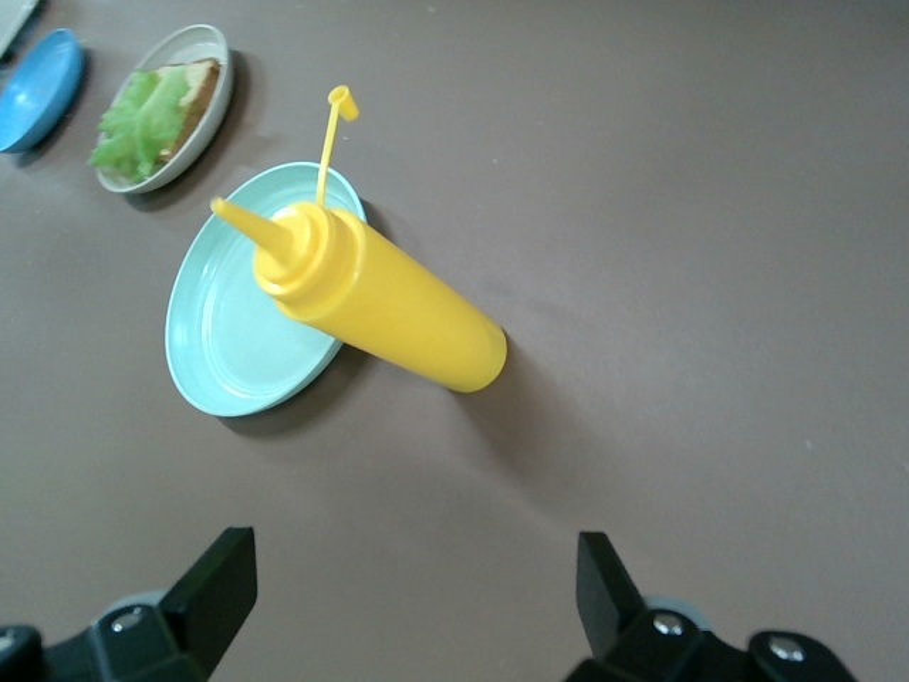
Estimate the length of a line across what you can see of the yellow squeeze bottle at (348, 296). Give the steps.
True size ≈ 4.4 cm
Endpoints: (320, 329), (392, 245)
Size in pixels = √((392 − 320)² + (329 − 245)²) = 111 px
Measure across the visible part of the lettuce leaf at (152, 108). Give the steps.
True size ≈ 12.6 cm
Endpoints: (111, 168), (181, 66)
Size in pixels = √((181 − 111)² + (168 − 66)²) = 124 px
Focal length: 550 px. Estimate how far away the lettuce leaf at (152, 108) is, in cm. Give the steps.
Depth = focal length × true size / size in pixels = 550 × 12.6 / 124 = 55.9 cm
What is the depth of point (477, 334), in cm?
27.9
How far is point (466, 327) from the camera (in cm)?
27.0
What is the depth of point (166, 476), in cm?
42.0
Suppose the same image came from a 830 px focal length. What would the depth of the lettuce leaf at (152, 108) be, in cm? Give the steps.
Depth = focal length × true size / size in pixels = 830 × 12.6 / 124 = 84.3 cm
